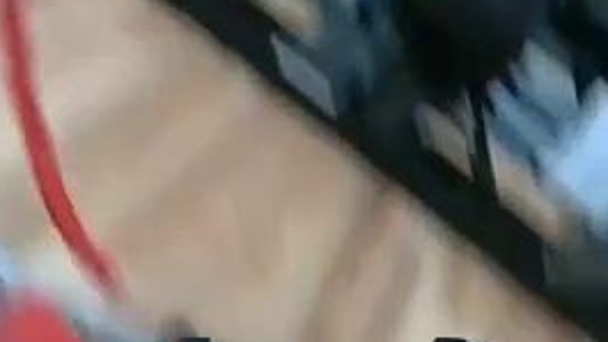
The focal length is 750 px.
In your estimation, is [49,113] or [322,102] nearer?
[49,113]

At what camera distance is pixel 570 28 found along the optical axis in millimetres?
843

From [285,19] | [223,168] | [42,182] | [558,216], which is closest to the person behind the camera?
[42,182]

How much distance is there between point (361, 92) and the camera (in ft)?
1.695

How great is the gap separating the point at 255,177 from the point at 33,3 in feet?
0.531

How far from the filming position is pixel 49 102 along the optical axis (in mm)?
369

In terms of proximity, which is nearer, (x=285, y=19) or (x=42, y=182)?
(x=42, y=182)

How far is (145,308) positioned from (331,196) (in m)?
0.182

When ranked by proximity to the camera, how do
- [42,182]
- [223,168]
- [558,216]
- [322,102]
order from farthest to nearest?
[558,216] > [322,102] > [223,168] > [42,182]

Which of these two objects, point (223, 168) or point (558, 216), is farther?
point (558, 216)

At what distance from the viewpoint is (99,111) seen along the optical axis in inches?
15.23

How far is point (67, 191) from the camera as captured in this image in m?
0.330

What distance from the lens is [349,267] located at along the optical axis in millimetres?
422

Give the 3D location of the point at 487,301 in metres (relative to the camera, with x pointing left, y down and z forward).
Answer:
(-0.117, 0.085, 0.486)

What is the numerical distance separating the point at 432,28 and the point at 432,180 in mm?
103

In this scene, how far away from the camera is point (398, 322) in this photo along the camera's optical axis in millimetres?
411

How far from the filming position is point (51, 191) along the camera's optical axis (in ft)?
1.064

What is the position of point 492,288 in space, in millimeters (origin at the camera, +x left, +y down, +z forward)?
(-123, 78, 501)

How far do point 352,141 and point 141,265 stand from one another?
0.735ft

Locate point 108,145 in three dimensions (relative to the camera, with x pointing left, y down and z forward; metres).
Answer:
(0.099, -0.013, 0.372)

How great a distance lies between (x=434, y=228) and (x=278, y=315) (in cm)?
18.8

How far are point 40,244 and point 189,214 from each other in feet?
0.291

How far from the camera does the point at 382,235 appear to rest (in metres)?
0.468
